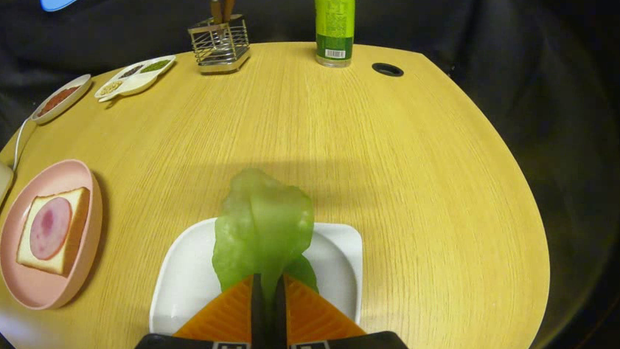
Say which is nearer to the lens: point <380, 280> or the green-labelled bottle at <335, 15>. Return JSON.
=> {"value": "point <380, 280>"}
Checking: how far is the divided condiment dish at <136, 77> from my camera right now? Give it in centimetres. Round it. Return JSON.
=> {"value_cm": 35}
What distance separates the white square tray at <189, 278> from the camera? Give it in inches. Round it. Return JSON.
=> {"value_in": 6}
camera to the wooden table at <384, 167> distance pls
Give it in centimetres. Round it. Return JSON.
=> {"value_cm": 23}
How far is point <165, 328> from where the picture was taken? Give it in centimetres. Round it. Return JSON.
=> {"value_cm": 11}
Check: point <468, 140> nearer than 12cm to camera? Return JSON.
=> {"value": false}
